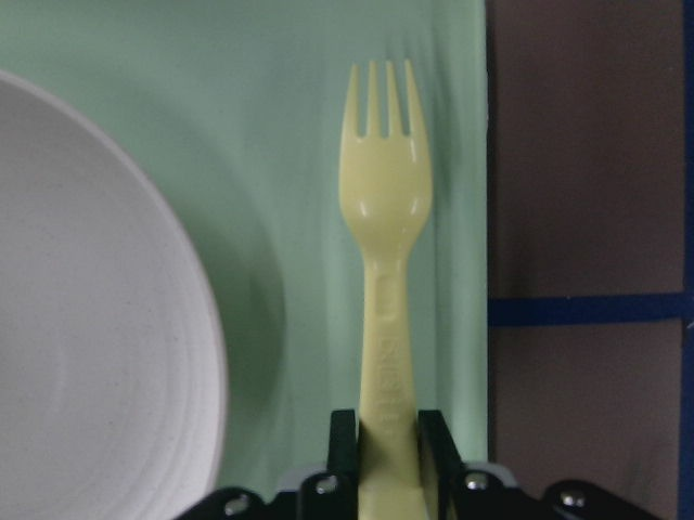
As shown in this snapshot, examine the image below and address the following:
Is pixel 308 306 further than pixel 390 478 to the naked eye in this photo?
Yes

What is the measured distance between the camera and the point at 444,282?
0.175 meters

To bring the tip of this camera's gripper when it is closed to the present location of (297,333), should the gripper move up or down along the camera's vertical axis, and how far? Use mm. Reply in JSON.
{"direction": "up", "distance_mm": 32}

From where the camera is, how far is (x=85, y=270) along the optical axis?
0.176 m

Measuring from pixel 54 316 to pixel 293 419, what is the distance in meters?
0.092

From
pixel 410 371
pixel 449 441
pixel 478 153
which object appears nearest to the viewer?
pixel 449 441

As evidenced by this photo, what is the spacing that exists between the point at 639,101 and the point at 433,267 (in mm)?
91

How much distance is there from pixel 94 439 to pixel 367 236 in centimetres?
12.2

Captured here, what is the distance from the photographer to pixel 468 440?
14.2 cm

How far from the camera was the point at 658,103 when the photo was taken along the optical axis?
172 mm

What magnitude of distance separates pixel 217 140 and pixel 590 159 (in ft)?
0.425

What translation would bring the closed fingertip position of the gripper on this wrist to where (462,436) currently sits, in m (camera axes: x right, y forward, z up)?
(0.027, 0.011, -0.002)

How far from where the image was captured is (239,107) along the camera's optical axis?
6.88 inches

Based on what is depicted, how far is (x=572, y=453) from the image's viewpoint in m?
0.180

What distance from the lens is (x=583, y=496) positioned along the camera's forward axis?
10.5cm

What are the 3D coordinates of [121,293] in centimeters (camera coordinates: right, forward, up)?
(-7.9, 17.6, -1.1)

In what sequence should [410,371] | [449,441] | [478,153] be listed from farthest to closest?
[478,153] → [410,371] → [449,441]

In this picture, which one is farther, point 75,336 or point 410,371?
point 75,336

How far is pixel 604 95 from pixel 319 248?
0.111m

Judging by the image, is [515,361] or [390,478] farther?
[515,361]

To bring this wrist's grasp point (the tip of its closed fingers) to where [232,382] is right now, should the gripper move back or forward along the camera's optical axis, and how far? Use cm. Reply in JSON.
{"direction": "forward", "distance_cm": 1.9}

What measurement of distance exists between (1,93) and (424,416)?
0.540 ft

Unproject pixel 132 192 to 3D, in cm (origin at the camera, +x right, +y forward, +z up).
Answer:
(-7.0, 16.4, 2.3)

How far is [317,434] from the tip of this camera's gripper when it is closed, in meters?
0.031

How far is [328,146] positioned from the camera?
176 millimetres

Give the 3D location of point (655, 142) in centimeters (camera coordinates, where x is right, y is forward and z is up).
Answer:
(10.6, 17.3, 4.1)

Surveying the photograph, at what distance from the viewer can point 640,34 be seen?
0.561ft
